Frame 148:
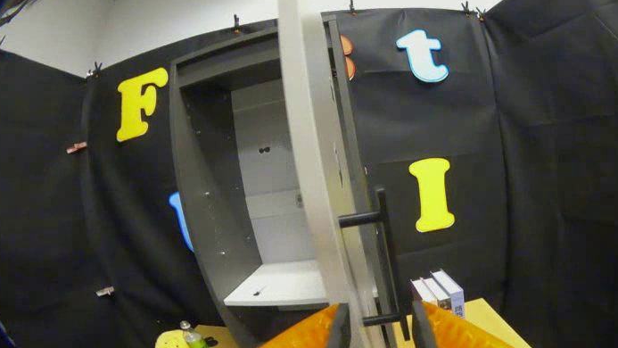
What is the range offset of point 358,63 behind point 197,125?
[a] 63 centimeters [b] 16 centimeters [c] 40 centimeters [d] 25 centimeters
[d] 25 centimeters
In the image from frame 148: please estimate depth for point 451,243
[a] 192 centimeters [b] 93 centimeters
[b] 93 centimeters
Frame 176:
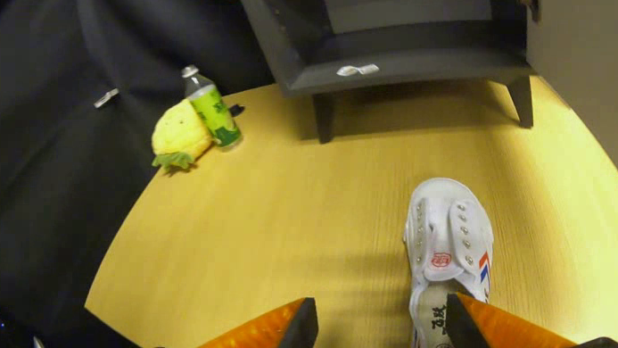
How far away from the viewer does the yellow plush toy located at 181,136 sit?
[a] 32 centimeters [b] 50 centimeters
[b] 50 centimeters
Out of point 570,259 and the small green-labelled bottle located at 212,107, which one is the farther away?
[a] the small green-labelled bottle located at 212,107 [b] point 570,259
[a] the small green-labelled bottle located at 212,107
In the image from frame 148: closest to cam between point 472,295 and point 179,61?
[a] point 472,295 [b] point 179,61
[b] point 179,61
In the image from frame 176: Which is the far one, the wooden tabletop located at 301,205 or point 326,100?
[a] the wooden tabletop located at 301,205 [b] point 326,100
[b] point 326,100
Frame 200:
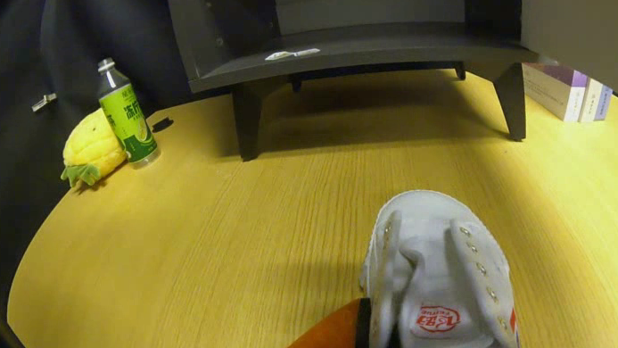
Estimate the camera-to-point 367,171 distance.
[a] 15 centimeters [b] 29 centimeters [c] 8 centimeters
[b] 29 centimeters
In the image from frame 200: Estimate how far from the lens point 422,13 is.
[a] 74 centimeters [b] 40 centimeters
[b] 40 centimeters
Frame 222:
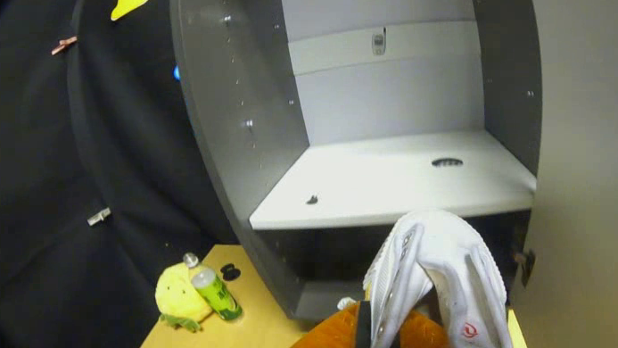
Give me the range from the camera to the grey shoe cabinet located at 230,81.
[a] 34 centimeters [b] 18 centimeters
[a] 34 centimeters
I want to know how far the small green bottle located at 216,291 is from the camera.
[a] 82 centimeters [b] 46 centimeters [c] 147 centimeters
[b] 46 centimeters
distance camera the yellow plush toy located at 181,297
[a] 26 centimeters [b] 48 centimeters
[b] 48 centimeters
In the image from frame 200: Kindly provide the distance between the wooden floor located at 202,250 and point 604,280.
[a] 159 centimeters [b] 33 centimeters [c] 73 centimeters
[b] 33 centimeters
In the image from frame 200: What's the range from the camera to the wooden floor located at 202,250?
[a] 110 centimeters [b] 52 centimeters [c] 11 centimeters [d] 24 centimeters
[d] 24 centimeters
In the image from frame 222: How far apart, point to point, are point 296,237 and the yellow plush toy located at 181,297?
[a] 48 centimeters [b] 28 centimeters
[b] 28 centimeters
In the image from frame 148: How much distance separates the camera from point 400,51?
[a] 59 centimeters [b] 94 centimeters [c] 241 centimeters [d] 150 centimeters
[b] 94 centimeters
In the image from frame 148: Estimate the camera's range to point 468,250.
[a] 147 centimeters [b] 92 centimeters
[b] 92 centimeters
